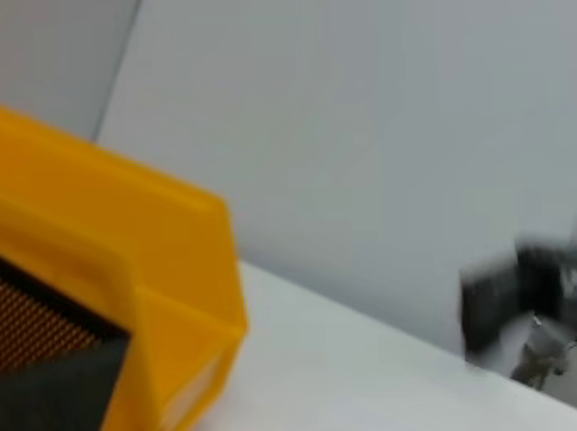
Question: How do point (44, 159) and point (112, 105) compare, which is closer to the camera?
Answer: point (44, 159)

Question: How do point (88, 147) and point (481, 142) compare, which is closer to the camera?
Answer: point (88, 147)

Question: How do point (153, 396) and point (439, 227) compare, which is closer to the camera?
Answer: point (153, 396)

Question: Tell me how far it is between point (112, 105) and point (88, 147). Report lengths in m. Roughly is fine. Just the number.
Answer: 0.36

